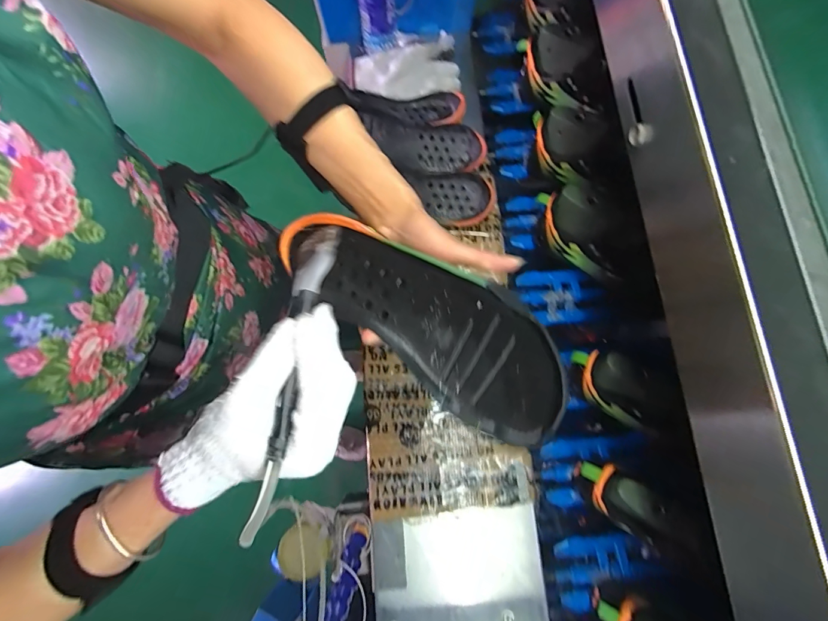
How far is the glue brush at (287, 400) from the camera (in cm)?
26.9
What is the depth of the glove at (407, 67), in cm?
69.7
